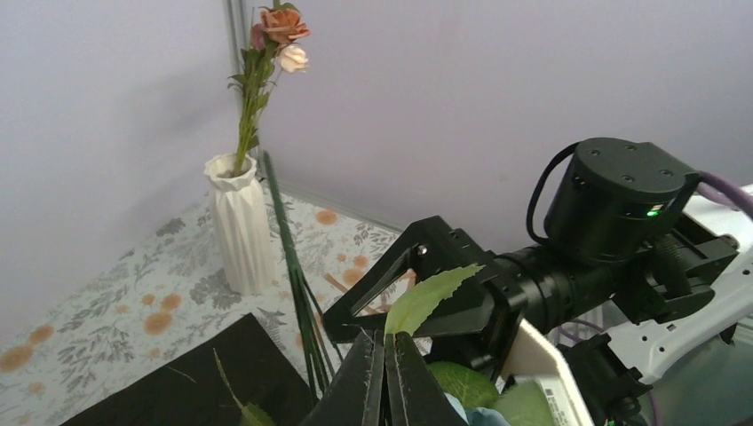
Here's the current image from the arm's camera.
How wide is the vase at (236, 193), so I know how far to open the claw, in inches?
About 3 inches
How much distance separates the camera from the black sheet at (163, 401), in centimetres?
About 51 centimetres
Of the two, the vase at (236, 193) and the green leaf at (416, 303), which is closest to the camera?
The green leaf
